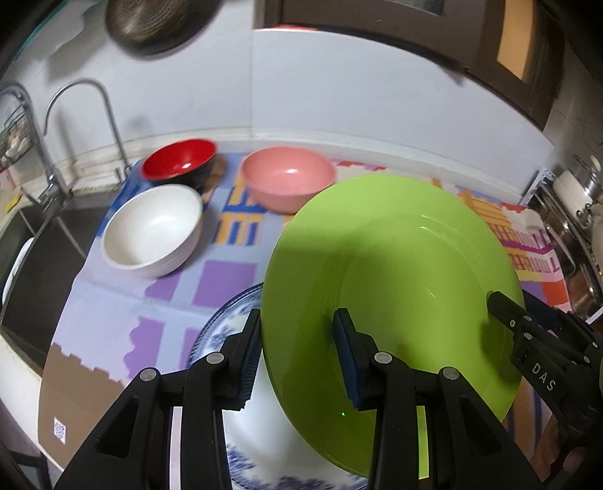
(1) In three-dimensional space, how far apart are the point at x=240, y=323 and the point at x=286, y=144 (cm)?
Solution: Looks like 30.9 centimetres.
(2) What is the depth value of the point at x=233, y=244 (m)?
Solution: The camera is 0.265 metres from the point at x=233, y=244.
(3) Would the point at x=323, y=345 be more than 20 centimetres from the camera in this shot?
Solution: no
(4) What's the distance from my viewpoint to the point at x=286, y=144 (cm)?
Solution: 36.9 centimetres from the camera.
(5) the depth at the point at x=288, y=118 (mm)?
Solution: It's roughly 342 millimetres from the lens.
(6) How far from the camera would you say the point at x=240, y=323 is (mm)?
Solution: Looks like 193 millimetres.
